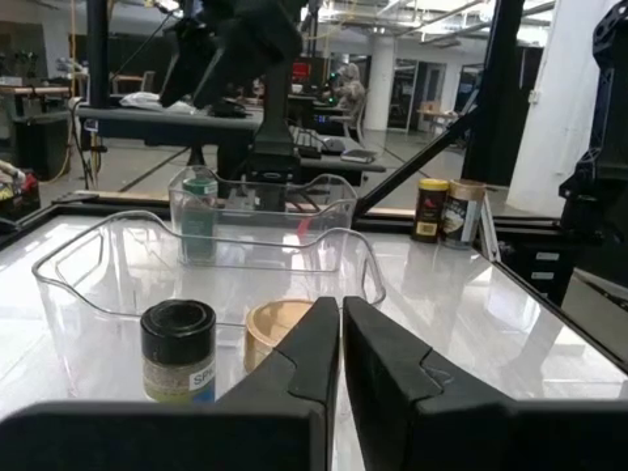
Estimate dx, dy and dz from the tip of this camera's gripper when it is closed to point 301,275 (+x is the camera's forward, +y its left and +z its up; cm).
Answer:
(45.2, 2.4, -3.3)

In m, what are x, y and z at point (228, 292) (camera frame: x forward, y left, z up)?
(0.502, 0.103, -0.068)

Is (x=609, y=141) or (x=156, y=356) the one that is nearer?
(x=156, y=356)

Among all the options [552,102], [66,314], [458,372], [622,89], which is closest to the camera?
[458,372]

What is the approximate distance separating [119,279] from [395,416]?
513 mm

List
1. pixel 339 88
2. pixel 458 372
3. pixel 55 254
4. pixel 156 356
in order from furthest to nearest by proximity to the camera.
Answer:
pixel 339 88, pixel 55 254, pixel 156 356, pixel 458 372

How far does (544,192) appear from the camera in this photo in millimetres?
3967

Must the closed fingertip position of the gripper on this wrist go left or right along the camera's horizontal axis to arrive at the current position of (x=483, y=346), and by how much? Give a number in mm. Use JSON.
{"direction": "right", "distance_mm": 175}

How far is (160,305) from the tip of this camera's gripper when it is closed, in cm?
18.4

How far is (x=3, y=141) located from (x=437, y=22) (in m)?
4.13

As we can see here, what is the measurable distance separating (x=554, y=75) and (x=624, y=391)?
4.09 metres

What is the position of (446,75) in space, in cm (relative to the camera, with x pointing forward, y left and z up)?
(407.8, -126.3, 152.8)

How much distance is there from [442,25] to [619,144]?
3.76 meters

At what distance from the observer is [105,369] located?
356mm

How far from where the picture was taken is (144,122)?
1026 mm

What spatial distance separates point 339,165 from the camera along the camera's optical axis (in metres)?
1.08

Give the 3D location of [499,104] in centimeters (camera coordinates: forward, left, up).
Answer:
(76.3, -32.9, 23.4)

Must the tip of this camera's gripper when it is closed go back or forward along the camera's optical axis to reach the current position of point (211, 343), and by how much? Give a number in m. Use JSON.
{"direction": "forward", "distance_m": 0.142}

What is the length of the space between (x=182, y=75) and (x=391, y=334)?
42.6 cm

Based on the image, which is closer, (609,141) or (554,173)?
(609,141)

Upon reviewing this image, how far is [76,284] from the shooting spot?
19.37 inches

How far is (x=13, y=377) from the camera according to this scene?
33.7cm

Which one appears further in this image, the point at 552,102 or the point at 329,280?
the point at 552,102

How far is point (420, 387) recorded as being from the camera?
0.06m

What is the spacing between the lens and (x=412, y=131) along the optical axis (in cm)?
427.5

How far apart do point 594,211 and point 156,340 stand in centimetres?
85.1

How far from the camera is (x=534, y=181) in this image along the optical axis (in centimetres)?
402.7
